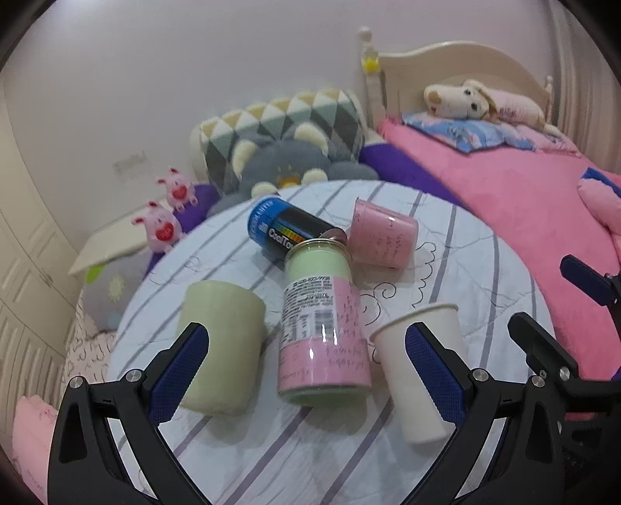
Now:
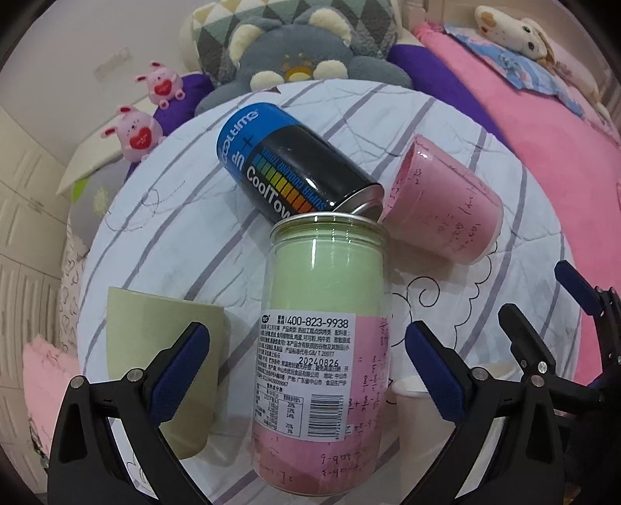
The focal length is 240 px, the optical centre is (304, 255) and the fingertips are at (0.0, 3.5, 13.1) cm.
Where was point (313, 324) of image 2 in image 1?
[312, 280]
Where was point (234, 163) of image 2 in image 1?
[261, 230]
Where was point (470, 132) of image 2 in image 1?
[410, 196]
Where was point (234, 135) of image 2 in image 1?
[260, 214]
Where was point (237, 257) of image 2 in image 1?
[262, 290]
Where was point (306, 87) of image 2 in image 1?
[297, 191]
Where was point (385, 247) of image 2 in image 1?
[348, 256]
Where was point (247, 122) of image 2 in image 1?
[267, 207]
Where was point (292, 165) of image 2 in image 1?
[294, 224]
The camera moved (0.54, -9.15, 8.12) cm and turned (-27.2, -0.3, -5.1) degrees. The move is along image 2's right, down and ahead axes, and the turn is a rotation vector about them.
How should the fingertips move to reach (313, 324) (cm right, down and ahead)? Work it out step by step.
In image 1: (312, 280)
Lens distortion: small
With the camera's turn undone = (312, 280) rotated by (27.2, 0.3, 5.1) degrees = (317, 163)
Parallax in y = 163 - 324 = -161 px
Pixels from centre = 163 - 255 = -92 px
Depth = (focal length * move down - pixels from centre * move ahead) / parallax = (240 * (-9.15) - (-92) * 8.12) / (-161) = (-2196 - (-747.04)) / (-161) = -1448.96 / (-161) = 9.0 cm
Right of the camera = (x - centre x) * depth / focal length = (313 - 304) * 9.0 / 240 = 0.3 cm
Down from the camera = (y - centre y) * depth / focal length = (324 - 255) * 9.0 / 240 = 2.6 cm
Offset = (right, down, depth) - fingertips = (0.3, 2.6, 9.0) - (0.0, 3.5, 13.1) = (0.3, -0.9, -4.1) cm
If I closed now, would that point be between the fingertips? no
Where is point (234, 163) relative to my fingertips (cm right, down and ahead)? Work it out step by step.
In image 1: (261, 230)
Lens distortion: too large to triangulate
Depth by eye ~ 14.2 cm
Right of the camera ~ -4.5 cm
Down from the camera ~ -5.9 cm
Offset = (right, down, depth) - fingertips = (-4.5, -5.9, 14.2) - (0.0, 3.5, 13.1) = (-4.5, -9.4, 1.1) cm
If I closed now, would that point be between the fingertips? no
